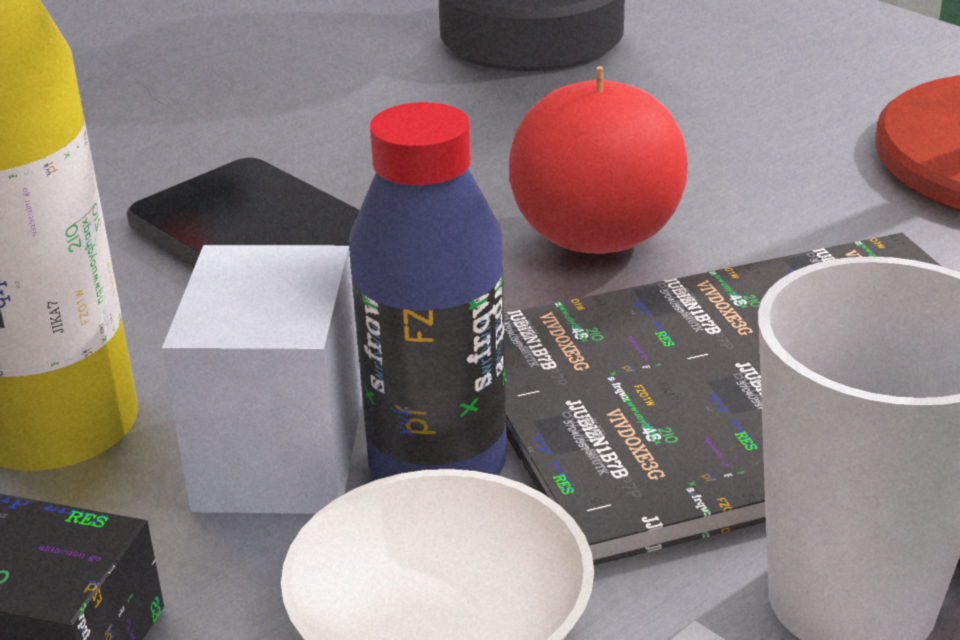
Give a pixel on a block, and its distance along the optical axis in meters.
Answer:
(265, 378), 0.457 meters

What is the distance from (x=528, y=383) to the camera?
20.81 inches

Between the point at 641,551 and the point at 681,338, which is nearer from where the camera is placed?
the point at 641,551

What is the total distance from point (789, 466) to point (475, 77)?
42.4 cm

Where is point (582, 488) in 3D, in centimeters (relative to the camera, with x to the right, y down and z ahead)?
(3.3, 5.5, 47.9)

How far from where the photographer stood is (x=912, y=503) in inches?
15.18

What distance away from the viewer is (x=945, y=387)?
426 mm

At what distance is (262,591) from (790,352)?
0.581ft

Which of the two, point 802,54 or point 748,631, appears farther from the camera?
point 802,54

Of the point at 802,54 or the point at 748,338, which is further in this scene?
the point at 802,54

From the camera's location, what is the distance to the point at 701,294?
576 millimetres

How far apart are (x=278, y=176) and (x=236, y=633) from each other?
11.05 inches

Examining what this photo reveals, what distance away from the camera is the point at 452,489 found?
0.467m

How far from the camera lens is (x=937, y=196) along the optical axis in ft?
2.123

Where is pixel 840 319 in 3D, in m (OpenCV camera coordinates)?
(0.105, 0.000, 0.428)

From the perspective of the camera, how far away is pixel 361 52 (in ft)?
2.660

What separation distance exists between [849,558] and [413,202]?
16.1cm

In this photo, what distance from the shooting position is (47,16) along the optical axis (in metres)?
0.455
